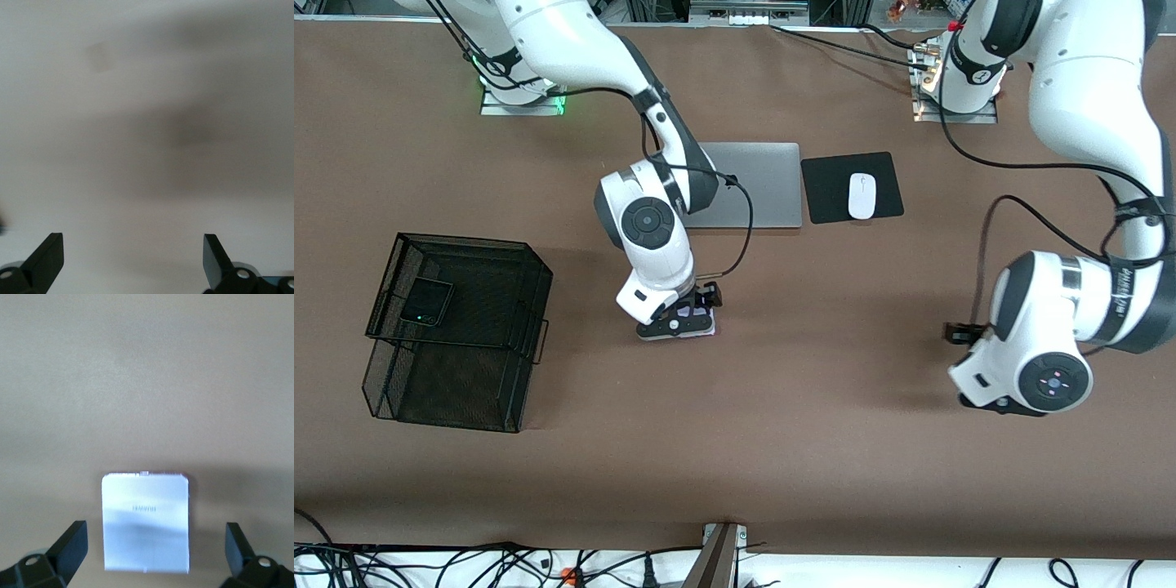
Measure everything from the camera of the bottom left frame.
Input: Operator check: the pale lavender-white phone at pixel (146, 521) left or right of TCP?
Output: left
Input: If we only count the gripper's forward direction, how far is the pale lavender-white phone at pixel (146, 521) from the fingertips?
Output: 33 mm
